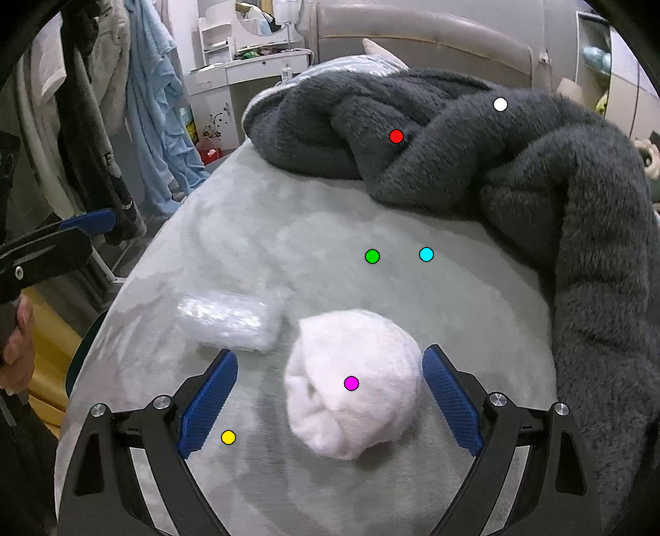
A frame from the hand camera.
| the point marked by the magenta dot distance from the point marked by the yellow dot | 3.1 inches. |
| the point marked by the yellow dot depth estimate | 4.4 inches. |
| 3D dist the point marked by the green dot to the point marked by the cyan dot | 1.9 inches. |
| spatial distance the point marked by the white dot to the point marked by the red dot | 4.6 inches. |
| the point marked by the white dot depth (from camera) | 5.4 inches. |
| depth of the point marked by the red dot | 8.9 inches. |
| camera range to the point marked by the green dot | 7.9 inches. |
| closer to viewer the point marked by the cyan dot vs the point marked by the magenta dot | The point marked by the magenta dot. |
